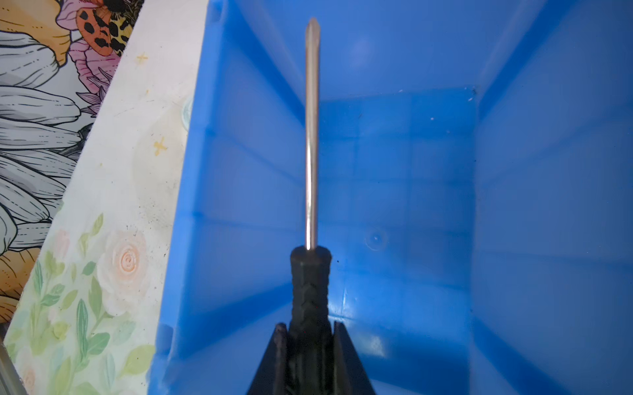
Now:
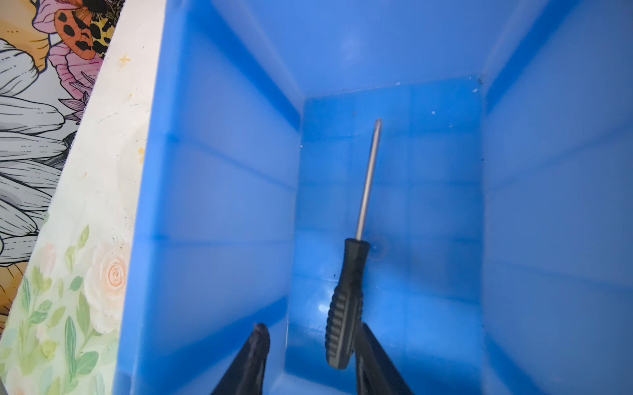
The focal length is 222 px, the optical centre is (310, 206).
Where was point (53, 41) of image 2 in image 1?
[74, 38]
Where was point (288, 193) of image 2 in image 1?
[297, 186]
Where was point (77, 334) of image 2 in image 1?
[89, 317]
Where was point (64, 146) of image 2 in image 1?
[79, 138]
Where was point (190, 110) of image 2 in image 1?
[224, 108]
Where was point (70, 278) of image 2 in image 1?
[83, 263]
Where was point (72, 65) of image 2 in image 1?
[90, 61]
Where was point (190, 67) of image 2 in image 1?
[225, 73]
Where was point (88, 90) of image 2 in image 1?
[104, 85]
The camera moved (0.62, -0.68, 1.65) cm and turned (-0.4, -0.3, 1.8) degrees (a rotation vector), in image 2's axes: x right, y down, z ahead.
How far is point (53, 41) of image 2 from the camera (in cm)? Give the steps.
In image 1: (74, 38)
Lens distortion: small, but non-square pixels can throw off triangulation
Depth ≈ 30.7 cm
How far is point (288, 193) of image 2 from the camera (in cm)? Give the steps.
In image 1: (297, 186)
Lens distortion: small
Corrected for the turn = (297, 186) rotated by (0.4, 0.3, -1.8) degrees = (298, 185)
Shift in x = 298 - 288 = 10 px
Pixels from centre = 298 - 310 = -12 px
Depth = (focal length * move right - pixels from centre * move ahead) / shift = (222 * 0.62 - (-12) * 1.65) / 10 = (137.64 - (-19.8)) / 10 = 157.44 / 10 = 15.7 cm
